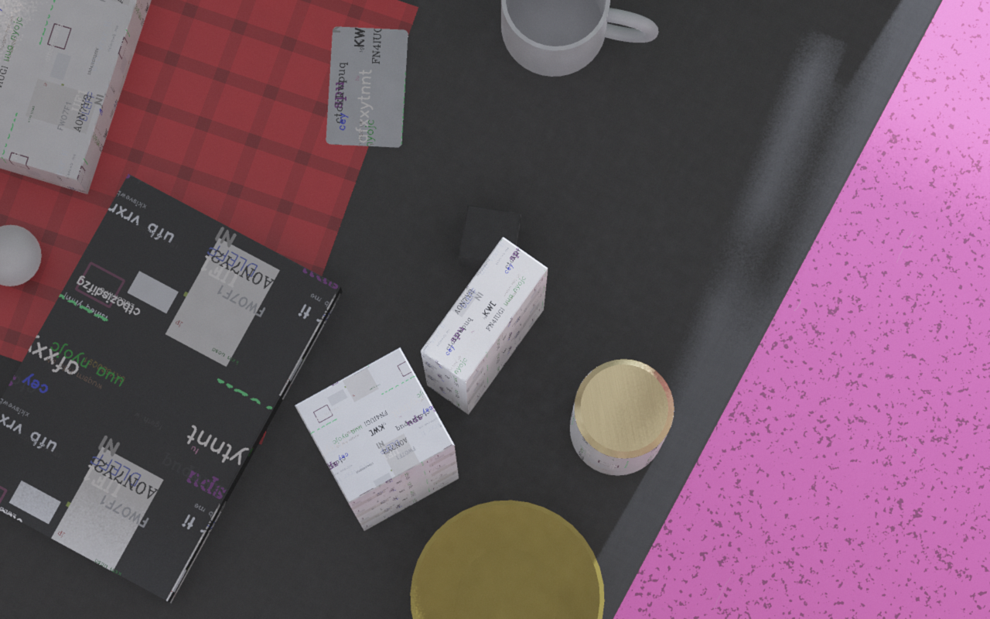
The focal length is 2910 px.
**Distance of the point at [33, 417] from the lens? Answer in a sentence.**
Its depth is about 6.6 ft.

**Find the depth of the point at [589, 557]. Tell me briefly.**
Depth: 6.5 ft.

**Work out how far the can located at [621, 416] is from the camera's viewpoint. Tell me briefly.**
Roughly 6.3 ft.

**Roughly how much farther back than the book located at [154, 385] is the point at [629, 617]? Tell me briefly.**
Around 2.1 ft deeper.

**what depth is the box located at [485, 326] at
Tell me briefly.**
Close to 6.2 ft.

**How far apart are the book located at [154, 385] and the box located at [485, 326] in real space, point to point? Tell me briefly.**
Around 0.9 ft.

